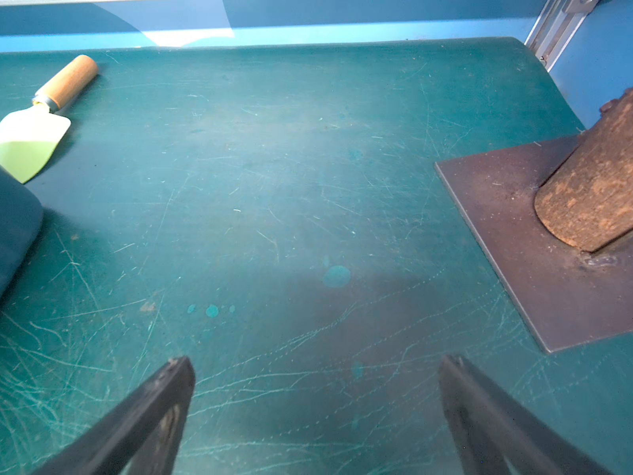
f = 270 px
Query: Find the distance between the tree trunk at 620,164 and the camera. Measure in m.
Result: 0.154 m
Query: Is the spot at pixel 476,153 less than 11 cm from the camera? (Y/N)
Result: N
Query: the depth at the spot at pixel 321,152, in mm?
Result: 253 mm
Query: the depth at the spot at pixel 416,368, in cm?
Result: 16.4 cm
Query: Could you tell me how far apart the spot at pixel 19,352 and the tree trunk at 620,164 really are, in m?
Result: 0.379 m
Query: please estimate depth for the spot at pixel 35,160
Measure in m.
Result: 0.246 m
